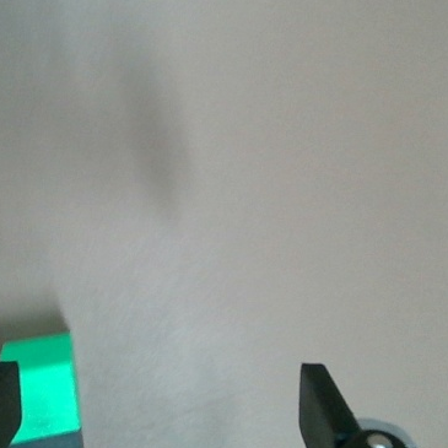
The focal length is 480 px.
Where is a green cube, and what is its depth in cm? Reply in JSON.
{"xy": [49, 395], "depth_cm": 22.8}
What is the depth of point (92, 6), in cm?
24.0
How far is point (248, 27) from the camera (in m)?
0.26
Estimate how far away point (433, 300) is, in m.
0.30
